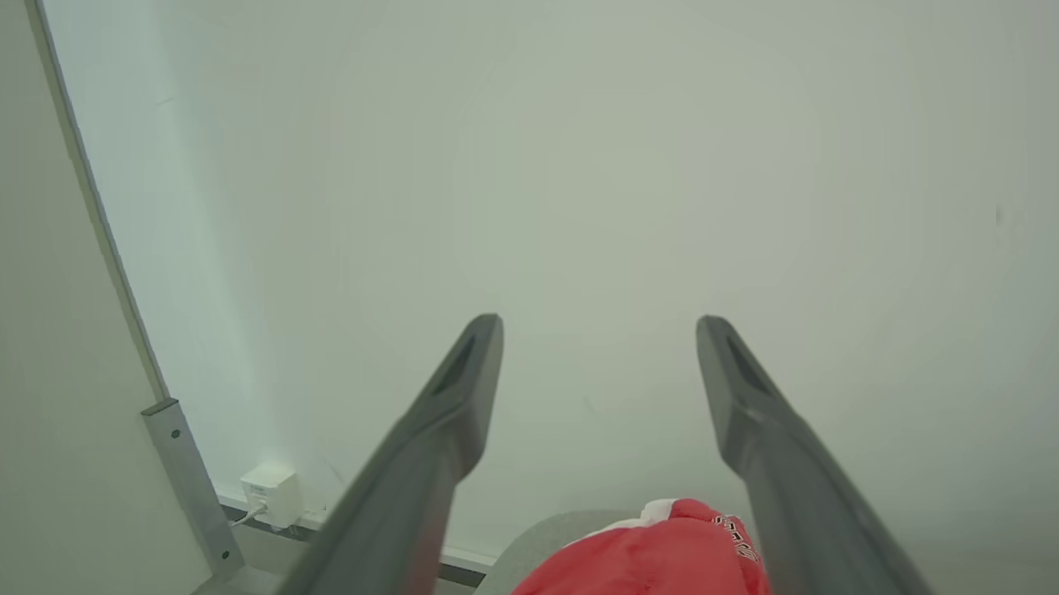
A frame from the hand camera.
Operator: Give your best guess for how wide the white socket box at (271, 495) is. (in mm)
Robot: about 83 mm
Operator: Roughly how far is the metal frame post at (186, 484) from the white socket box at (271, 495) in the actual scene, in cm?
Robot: about 13 cm
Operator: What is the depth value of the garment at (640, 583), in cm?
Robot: about 28 cm
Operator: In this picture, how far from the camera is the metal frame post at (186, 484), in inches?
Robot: about 27 in
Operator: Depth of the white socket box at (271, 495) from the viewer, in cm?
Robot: about 77 cm
